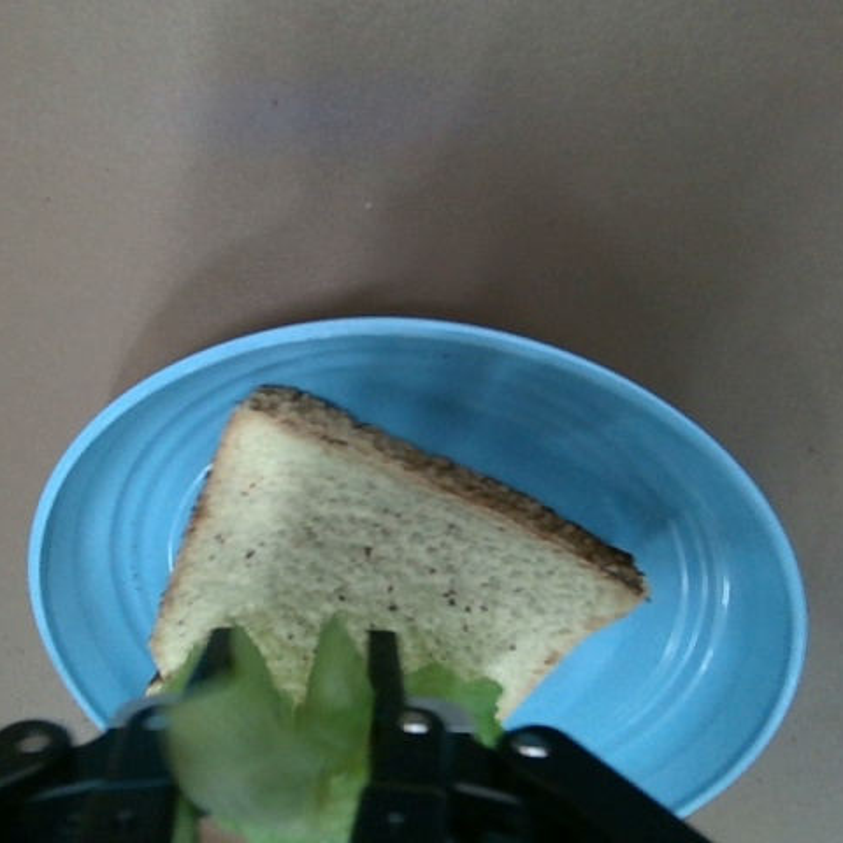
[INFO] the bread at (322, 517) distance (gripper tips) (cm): 3.7
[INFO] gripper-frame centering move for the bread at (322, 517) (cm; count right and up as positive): 0.4, 3.7
